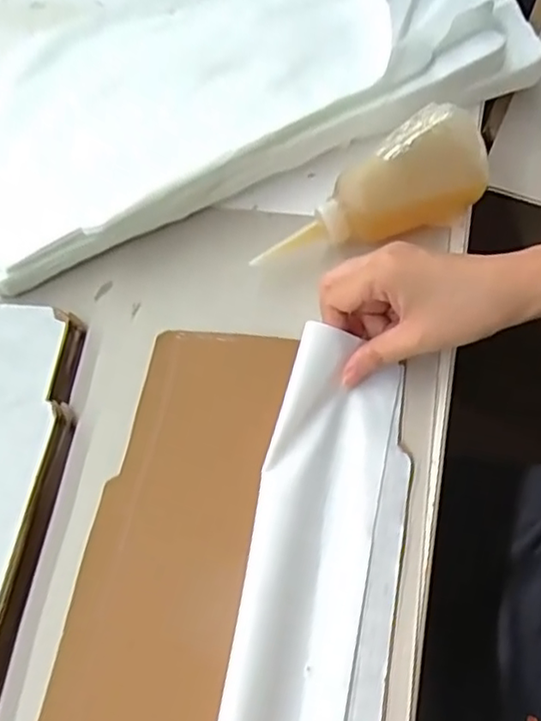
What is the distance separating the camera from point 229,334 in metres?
0.45

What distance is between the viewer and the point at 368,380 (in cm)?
40.9

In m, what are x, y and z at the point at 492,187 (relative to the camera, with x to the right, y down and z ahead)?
(0.181, -0.136, 0.518)

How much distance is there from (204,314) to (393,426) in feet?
0.53

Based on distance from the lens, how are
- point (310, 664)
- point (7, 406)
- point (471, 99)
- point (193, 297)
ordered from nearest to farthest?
point (310, 664), point (7, 406), point (193, 297), point (471, 99)

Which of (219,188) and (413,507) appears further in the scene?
(219,188)

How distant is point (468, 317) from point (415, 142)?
136 millimetres

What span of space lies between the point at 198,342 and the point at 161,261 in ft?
0.25

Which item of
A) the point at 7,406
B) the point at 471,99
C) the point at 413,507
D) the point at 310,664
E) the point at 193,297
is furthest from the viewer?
the point at 471,99

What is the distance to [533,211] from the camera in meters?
0.52

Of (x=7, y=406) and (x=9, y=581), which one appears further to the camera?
(x=7, y=406)

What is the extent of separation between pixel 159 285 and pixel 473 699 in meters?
0.47

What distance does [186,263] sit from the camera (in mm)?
484

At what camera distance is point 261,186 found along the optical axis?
504 mm

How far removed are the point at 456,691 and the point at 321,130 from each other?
50.3cm

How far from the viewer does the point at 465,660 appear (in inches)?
21.62

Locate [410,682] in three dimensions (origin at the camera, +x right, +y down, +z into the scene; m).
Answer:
(0.080, 0.185, 0.321)

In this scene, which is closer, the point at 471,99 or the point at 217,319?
the point at 217,319

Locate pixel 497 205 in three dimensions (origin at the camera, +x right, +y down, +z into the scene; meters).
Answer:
(0.190, -0.124, 0.528)

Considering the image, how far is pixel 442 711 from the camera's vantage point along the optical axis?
1.724 feet

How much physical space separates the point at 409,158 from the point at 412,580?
278mm

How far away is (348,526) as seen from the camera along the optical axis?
36.3 cm

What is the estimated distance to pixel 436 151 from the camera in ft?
1.44
